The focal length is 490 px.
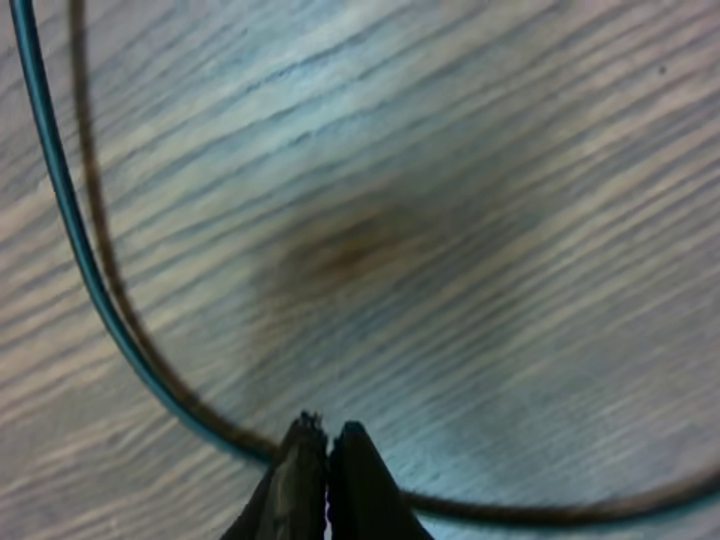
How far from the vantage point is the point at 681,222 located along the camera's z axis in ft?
0.449

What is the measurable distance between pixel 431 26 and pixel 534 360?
0.318 ft

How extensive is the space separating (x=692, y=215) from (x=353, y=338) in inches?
3.92

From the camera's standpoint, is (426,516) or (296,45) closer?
(296,45)

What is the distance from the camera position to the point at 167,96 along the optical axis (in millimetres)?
129

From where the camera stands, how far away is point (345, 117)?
0.428 feet

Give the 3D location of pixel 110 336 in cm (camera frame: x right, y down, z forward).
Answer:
(-7.4, 2.0, 14.0)

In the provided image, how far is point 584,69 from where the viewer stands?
0.129 metres

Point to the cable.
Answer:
(71, 225)

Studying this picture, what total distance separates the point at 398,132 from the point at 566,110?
0.045 meters

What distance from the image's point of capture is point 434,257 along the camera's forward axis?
138 millimetres

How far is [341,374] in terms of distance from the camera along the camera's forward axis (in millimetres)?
144

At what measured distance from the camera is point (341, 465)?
0.075m

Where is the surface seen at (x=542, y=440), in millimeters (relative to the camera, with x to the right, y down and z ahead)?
(54, 51, 148)

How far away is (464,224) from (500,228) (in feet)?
0.033

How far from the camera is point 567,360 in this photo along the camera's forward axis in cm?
14.4
